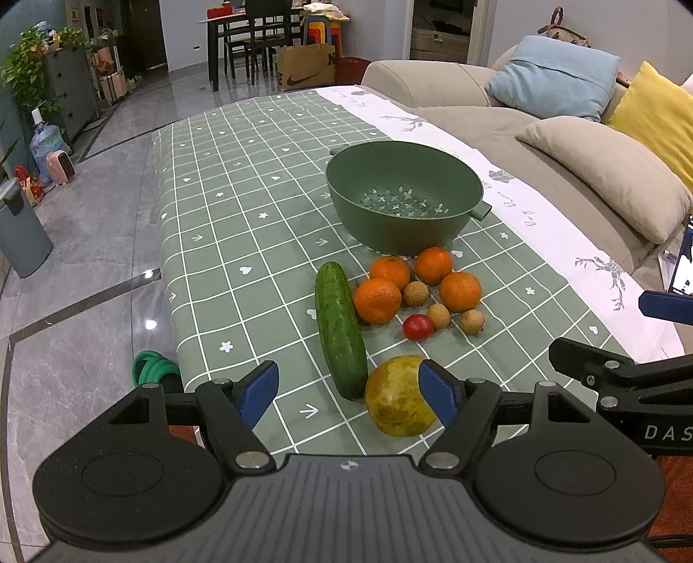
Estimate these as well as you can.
(1) Going by depth from the camera, is the spot at 391,96 the nearer one relative to the spot at 484,184?
Solution: no
(2) Going by depth from the camera, is the spot at 174,283 the nearer one relative to the spot at 178,128?
Solution: yes
(3) Going by depth from the camera, is the spot at 473,129 the nearer one relative to the spot at 404,20?
Solution: yes
(4) How far away does the spot at 332,444 sit from the point where this was shot in centimetres? Roughly is fine.
Solution: ~25cm
(5) How long would a straight line from the spot at 404,20 to the spot at 174,283 be in centimetres? Roughly is fine.
Solution: ~259cm
